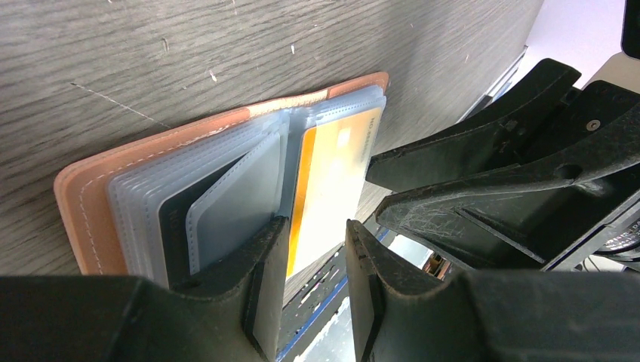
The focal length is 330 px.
Which direction, right or left, would a robot push the gold card at (339, 141) to get it to the thin credit card at (174, 207)?
left
Against the thin credit card at (174, 207) as a reference, what is the depth of the gold card at (339, 141) relative to the camera? Answer farther or closer.
farther
Direction in the image for moving the thin credit card at (174, 207) to the gold card at (339, 141)? Answer up or down.
up
